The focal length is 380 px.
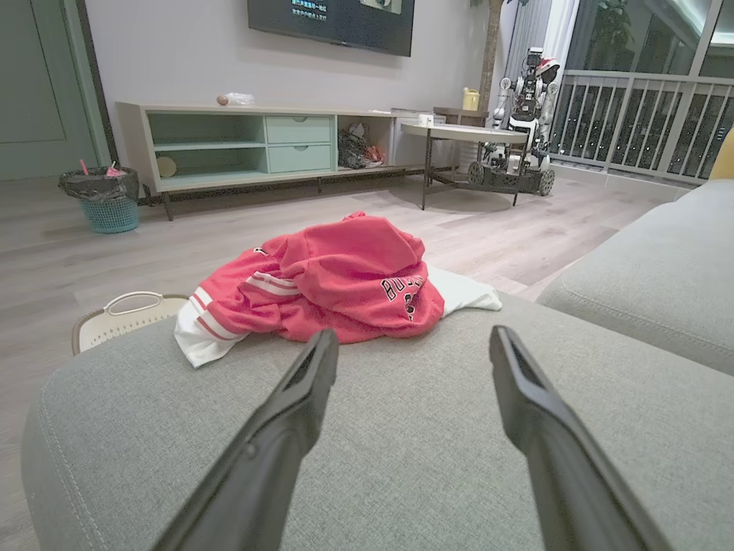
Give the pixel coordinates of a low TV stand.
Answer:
[254, 145]

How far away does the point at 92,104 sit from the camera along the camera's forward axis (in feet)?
6.34

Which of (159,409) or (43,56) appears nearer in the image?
(159,409)

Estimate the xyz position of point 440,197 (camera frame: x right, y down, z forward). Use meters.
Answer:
(0.524, -0.557, 2.708)

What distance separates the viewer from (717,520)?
187mm

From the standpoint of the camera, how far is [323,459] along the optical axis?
25.1 centimetres

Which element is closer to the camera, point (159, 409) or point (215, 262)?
point (159, 409)

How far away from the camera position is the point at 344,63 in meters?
2.62

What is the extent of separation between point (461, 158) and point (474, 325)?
11.327 ft

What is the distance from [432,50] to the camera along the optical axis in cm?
308.5

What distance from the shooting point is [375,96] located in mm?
2866

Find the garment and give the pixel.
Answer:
(329, 291)

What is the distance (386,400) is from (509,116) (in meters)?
3.06

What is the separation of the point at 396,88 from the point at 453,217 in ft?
4.39

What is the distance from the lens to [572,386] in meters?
0.30

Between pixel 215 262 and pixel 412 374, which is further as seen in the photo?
pixel 215 262

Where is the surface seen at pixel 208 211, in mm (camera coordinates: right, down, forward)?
(-839, -335, 2141)

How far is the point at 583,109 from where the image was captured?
3.65m

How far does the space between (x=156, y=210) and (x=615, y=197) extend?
3343 millimetres

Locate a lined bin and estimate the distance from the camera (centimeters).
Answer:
[105, 200], 169.0 centimeters
